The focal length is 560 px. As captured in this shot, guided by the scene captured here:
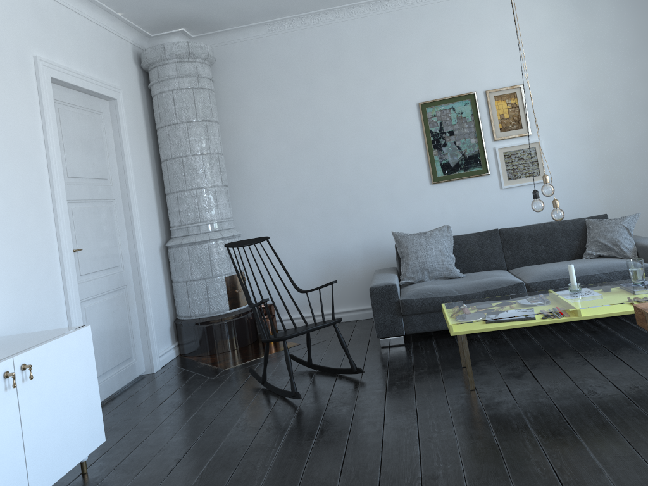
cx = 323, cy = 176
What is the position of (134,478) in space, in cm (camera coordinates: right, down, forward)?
(-92, 147, 271)

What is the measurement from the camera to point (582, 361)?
11.0 ft

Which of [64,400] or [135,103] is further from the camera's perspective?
[135,103]

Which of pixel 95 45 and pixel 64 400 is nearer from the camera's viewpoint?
pixel 64 400

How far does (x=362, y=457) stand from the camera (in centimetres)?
255

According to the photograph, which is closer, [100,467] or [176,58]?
[100,467]

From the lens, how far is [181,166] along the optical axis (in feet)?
17.0

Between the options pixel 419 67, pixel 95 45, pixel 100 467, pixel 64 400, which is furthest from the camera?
pixel 419 67

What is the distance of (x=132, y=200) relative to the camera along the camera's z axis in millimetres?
4781

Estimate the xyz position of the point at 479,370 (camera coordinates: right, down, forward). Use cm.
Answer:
(97, 121, 348)

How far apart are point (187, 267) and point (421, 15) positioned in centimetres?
332

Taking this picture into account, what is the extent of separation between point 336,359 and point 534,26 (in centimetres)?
363

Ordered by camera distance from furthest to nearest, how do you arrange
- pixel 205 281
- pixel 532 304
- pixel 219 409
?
pixel 532 304, pixel 205 281, pixel 219 409

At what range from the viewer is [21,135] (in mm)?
3529

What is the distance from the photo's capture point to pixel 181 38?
5.67 meters

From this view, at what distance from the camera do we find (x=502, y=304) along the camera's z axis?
424 inches

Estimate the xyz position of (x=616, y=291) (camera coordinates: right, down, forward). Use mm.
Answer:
(5294, 2082, 10102)

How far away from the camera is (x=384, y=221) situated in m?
5.52

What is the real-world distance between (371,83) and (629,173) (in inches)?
102

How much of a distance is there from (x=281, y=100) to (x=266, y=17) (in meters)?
0.83

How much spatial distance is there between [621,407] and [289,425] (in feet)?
5.51

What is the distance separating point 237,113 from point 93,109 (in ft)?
5.14

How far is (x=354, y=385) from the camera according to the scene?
3.57 metres
